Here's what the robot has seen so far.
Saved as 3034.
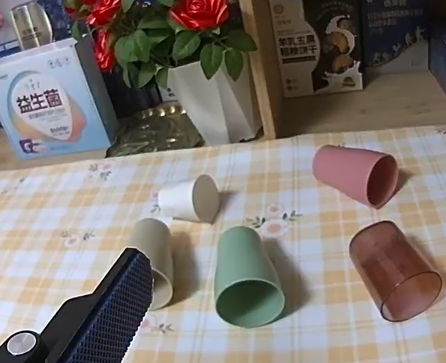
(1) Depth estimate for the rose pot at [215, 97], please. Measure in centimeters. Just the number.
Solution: 70.6
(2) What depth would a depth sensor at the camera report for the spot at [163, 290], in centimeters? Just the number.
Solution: 50.4
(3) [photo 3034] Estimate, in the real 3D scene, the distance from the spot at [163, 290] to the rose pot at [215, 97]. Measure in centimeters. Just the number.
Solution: 34.1
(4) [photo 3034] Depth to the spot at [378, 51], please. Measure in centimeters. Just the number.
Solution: 86.3
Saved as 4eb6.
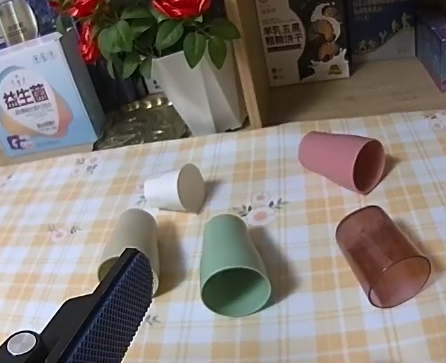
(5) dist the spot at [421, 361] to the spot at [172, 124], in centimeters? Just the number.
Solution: 65.7
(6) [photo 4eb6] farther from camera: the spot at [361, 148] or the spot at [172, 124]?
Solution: spot at [172, 124]
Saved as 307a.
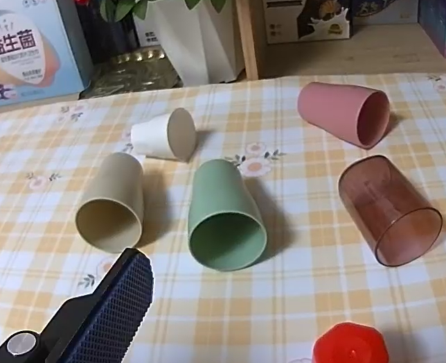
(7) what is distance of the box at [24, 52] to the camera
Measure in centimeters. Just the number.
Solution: 78.3
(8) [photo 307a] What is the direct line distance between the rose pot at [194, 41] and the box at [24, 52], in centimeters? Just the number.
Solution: 38.7
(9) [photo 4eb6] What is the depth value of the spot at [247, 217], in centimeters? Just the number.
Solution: 56.1
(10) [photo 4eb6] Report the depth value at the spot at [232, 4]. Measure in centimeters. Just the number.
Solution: 58.7
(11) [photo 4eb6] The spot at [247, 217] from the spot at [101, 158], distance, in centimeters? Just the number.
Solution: 34.6
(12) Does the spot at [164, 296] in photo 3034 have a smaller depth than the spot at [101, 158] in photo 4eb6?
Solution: Yes
